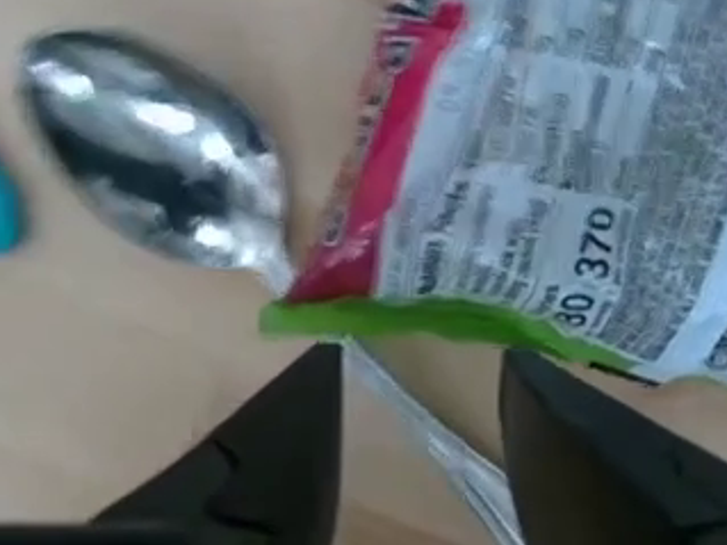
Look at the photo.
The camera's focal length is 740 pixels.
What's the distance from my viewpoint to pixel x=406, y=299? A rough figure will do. Approximately 14 cm.
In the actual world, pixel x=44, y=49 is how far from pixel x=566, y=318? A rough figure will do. They're about 11 cm apart.
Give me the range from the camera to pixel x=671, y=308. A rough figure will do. I'd estimate 13 cm.
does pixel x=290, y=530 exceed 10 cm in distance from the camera no
